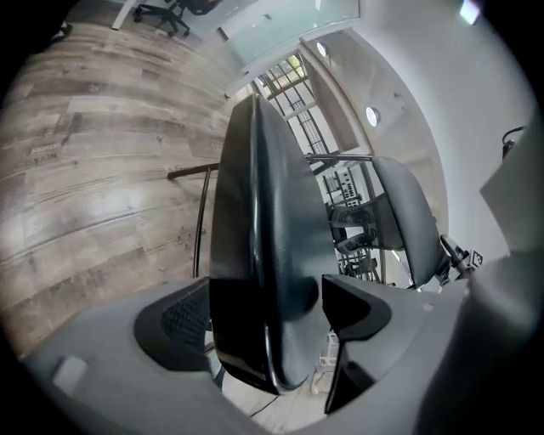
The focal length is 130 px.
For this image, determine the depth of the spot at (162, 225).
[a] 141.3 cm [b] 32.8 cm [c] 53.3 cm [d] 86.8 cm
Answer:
b
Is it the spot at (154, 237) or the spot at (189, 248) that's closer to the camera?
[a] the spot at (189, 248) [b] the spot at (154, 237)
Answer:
b
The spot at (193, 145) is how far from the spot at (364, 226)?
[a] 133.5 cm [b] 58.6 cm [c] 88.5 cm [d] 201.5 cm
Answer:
a
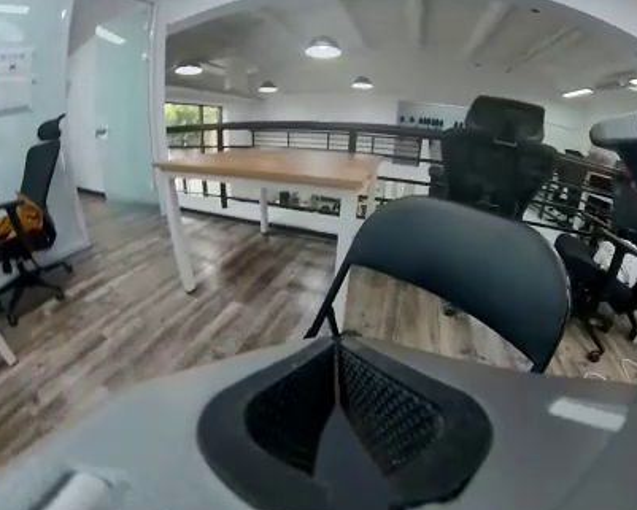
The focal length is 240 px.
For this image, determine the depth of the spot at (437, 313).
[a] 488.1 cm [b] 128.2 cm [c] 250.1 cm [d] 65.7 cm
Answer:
b
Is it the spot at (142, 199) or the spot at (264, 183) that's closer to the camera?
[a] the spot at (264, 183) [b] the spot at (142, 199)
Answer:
a
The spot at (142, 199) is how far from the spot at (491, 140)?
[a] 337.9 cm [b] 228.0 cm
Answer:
a
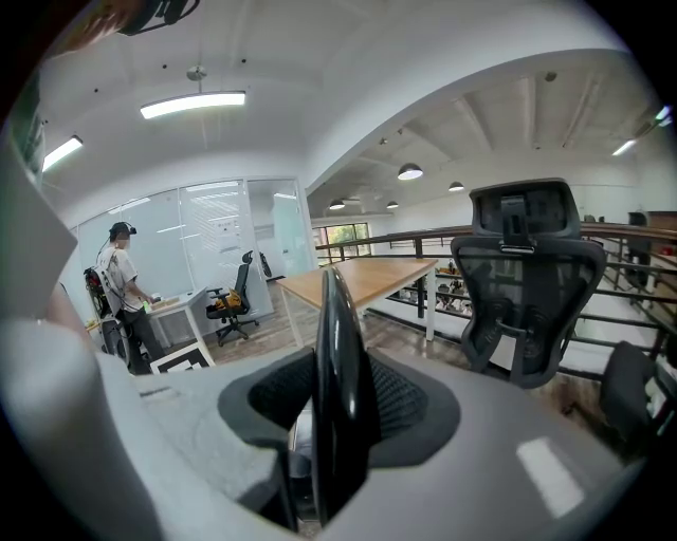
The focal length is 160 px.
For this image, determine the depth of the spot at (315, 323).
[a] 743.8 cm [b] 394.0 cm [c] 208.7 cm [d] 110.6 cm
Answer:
c
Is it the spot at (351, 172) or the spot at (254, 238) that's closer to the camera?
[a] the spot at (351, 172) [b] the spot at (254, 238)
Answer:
b
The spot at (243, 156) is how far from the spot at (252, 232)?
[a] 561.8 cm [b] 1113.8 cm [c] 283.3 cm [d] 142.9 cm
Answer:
d
